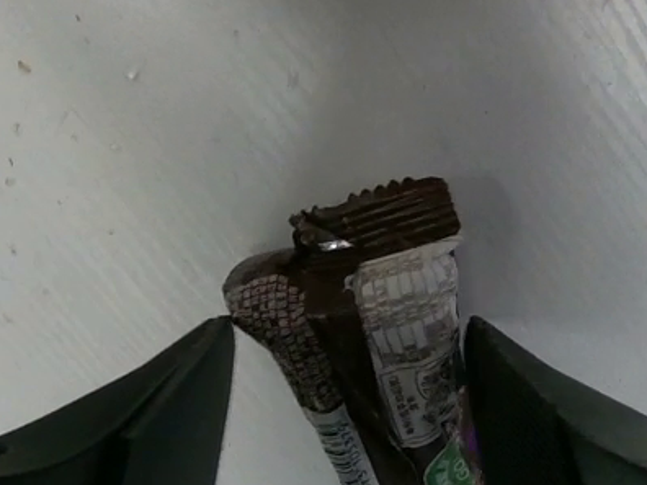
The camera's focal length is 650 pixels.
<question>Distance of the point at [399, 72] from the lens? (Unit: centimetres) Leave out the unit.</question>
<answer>13.5</answer>
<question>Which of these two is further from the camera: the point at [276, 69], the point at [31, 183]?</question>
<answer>point at [31, 183]</answer>
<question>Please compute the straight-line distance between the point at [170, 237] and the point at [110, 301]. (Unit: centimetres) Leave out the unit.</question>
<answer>2.9</answer>
